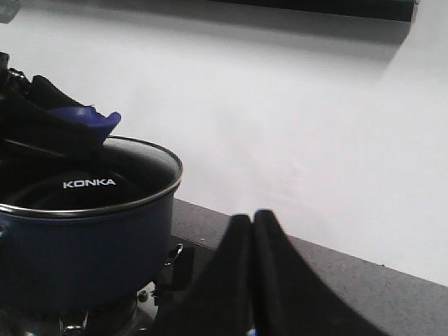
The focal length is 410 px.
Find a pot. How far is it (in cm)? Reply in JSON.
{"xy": [77, 231], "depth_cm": 29.1}
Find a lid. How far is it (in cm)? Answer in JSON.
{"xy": [132, 172], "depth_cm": 35.8}
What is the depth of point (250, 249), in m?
0.09
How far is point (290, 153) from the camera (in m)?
0.56
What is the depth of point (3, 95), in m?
0.29
